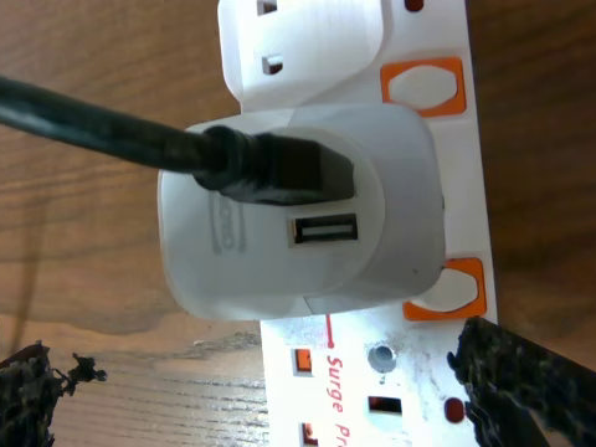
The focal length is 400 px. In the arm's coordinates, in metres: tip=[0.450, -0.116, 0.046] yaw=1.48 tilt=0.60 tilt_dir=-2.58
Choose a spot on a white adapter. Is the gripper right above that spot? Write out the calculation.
White adapter: pixel (263, 261)
Spot straight below the gripper: (281, 337)
Error right in the image: about 0.008 m (measured parallel to the ground, though from here the point appears left of the landing spot)
Error up in the image: about 0.026 m
Image right, in the arm's axes = (cos(yaw), sin(yaw)) = (cos(1.48), sin(1.48)) = (0.091, 0.996)
Image up, in the arm's axes = (-sin(yaw), cos(yaw)) = (-0.996, 0.091)
Move = error right * image right + error up * image up = 0.008 * (0.091, 0.996) + 0.026 * (-0.996, 0.091) = (-0.025, 0.010) m
Target = tip + move = (0.450, -0.116) + (-0.025, 0.010) = (0.425, -0.106) m
Distance to move = sqrt((-0.025)^2 + 0.010^2) = 0.027 m
Lined up (within 0.02 m)? 0.027 >= 0.02, so no
